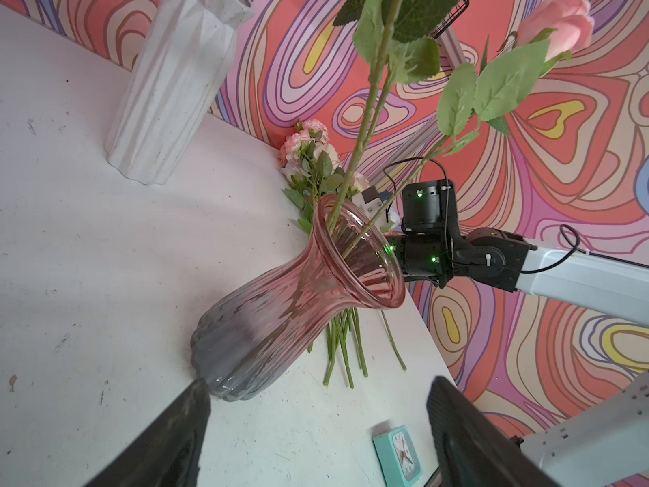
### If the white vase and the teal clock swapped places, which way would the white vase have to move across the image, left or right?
right

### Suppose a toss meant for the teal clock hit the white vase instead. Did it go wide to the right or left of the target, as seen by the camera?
left

